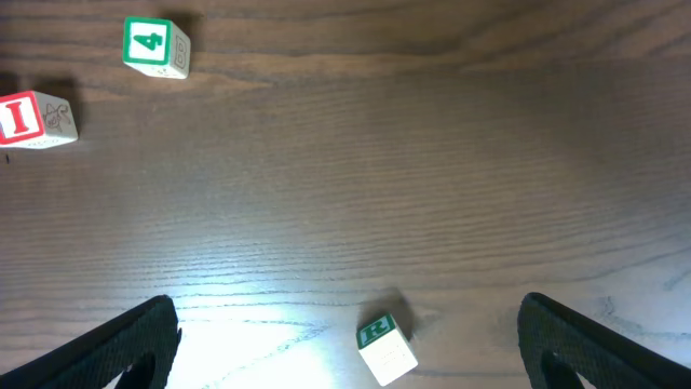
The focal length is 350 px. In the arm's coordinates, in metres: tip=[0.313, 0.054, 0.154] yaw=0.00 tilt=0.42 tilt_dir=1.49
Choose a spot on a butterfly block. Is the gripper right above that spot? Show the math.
Butterfly block: pixel (37, 119)
Where the gripper would land: (335, 238)
Offset right in the picture ≈ -0.190 m
Offset up in the picture ≈ 0.079 m
Picture right, in the arm's axes = (cos(yaw), sin(yaw)) = (cos(0.00), sin(0.00)) = (1.000, 0.000)
Picture up, in the arm's axes = (-sin(yaw), cos(yaw)) = (0.000, 1.000)
Move = offset right × picture right + offset up × picture up = -0.190 × (1.000, 0.000) + 0.079 × (0.000, 1.000) = (-0.190, 0.079) m
Target = tip + move = (0.313, 0.054) + (-0.190, 0.079) = (0.123, 0.133) m
Distance to move = √((-0.190)² + 0.079²) = 0.206 m
Lined up (within 0.02 m)? 0.206 ≥ 0.02, so no
